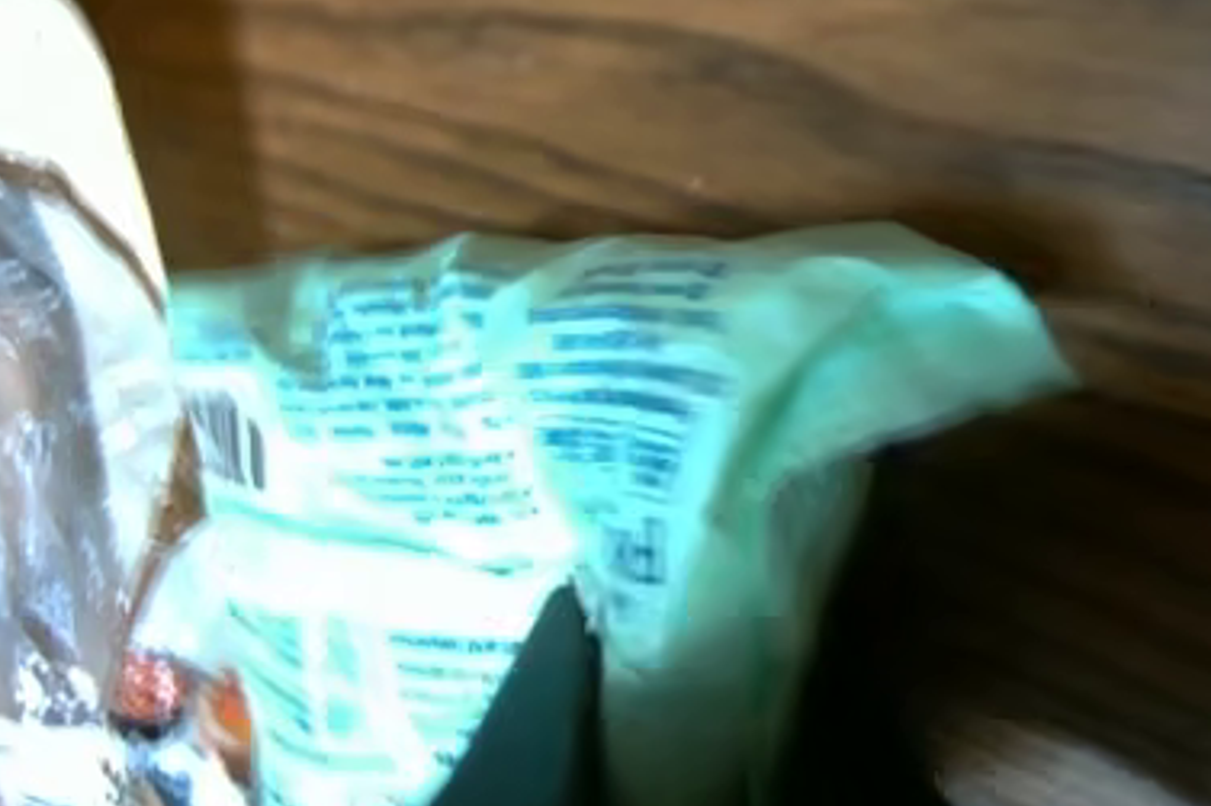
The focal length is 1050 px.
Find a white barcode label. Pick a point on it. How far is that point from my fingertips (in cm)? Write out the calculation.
Where the fingertips would meet: pixel (727, 648), depth ≈ 9.5 cm
White barcode label: pixel (229, 431), depth ≈ 12.2 cm
Forward = object depth - fingertip depth = 12.2 - 9.5 = 2.7 cm
Right of the fingertips ≈ -5.9 cm
Down from the fingertips ≈ -1.5 cm
Total distance = sqrt(forward^2 + right^2 + down^2) = sqrt(2.7^2 + (-5.9)^2 + (-1.5)^2) = 6.7 cm
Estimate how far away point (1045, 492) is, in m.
0.086
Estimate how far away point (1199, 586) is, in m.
0.080
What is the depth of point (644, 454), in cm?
7.5
